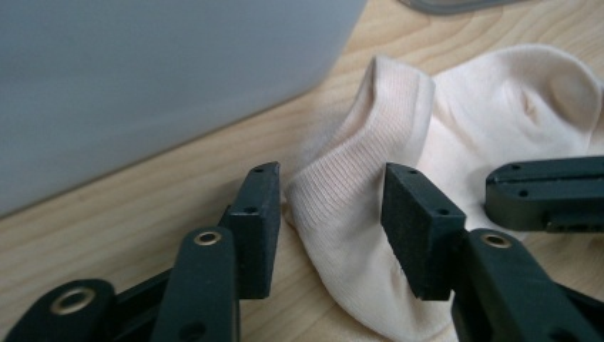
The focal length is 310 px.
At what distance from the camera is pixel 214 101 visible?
0.336ft

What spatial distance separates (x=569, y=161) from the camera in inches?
4.02

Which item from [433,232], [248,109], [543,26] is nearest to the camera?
[433,232]

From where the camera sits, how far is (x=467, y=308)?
0.06m

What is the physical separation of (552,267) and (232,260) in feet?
0.48

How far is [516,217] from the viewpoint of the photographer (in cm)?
10.4

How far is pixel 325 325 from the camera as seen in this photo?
100mm

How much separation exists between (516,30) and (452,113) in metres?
0.14

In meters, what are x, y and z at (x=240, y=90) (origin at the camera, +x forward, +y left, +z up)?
(0.106, 0.021, 0.028)

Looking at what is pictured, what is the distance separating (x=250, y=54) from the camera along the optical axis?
9.3 centimetres

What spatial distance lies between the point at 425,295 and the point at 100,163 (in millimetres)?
98

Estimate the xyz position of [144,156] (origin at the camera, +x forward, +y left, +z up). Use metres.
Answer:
(0.105, 0.054, 0.005)

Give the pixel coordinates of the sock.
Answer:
(499, 113)

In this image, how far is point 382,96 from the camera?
0.319ft

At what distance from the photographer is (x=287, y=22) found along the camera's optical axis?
0.09 meters

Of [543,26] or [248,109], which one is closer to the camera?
[248,109]

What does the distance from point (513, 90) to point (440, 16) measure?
80 millimetres

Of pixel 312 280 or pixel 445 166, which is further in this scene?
pixel 445 166
